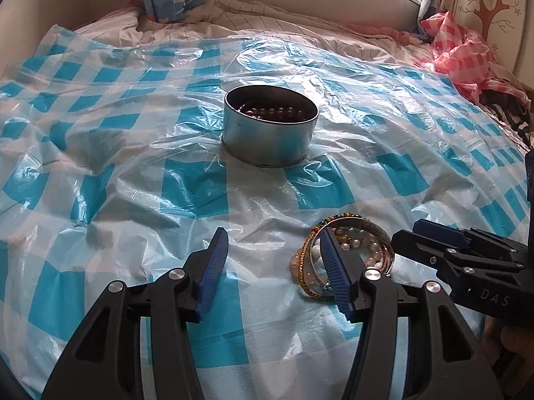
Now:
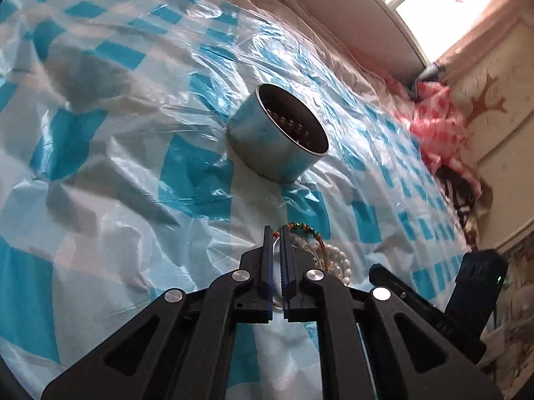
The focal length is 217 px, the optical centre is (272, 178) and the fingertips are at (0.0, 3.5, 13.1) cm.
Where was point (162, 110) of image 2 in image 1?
[151, 145]
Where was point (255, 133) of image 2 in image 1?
[237, 132]
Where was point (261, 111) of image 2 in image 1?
[233, 111]
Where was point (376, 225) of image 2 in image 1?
[417, 173]
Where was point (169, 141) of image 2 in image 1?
[163, 166]
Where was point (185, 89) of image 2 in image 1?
[173, 124]
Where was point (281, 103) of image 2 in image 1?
[265, 98]
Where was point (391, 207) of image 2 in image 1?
[426, 147]
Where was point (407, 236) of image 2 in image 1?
[458, 172]
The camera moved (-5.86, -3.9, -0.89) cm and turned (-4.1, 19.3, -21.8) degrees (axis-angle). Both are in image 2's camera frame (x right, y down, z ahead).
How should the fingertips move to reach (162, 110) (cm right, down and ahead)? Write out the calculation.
Match in image 1: (151, 145)
Lens distortion: large, but it has little effect on this depth
With the camera's turn undone = (151, 145) rotated by (4.1, -19.3, 21.8) degrees = (59, 43)
Disparity in x = 59 − 162 = -103 px
Pixels from centre = 59 − 272 = -213 px
Depth = (focal length × move right − pixels from centre × move ahead) / disparity = (217 × (-5.86) − (-213) × (-0.89)) / (-103) = (-1271.62 − 189.57) / (-103) = -1461.19 / (-103) = 14.2 cm
Right of the camera ≈ -8.2 cm
Down from the camera ≈ -5.1 cm
Offset = (right, down, depth) − fingertips = (-8.2, -5.1, 14.2) − (0.0, 3.5, 13.1) = (-8.2, -8.6, 1.1) cm
Between the fingers? no
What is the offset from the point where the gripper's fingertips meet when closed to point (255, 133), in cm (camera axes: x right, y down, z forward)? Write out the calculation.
Match in image 1: (237, 132)
Lens distortion: small
With the camera's turn undone = (237, 132) rotated by (4.1, -19.3, 21.8) degrees = (181, 84)
Disparity in x = 181 − 255 = -74 px
Pixels from centre = 181 − 272 = -91 px
Depth = (focal length × move right − pixels from centre × move ahead) / disparity = (217 × (-5.86) − (-91) × (-0.89)) / (-74) = (-1271.62 − 80.99) / (-74) = -1352.61 / (-74) = 18.3 cm
Right of the camera = (x − centre x) × depth / focal length = (255 − 272) × 18.3 / 217 = -1.4 cm
Down from the camera = (y − centre y) × depth / focal length = (133 − 178) × 18.3 / 217 = -3.8 cm
Offset = (right, down, depth) − fingertips = (-1.4, -3.8, 18.3) − (0.0, 3.5, 13.1) = (-1.4, -7.3, 5.2) cm
Between the fingers? no
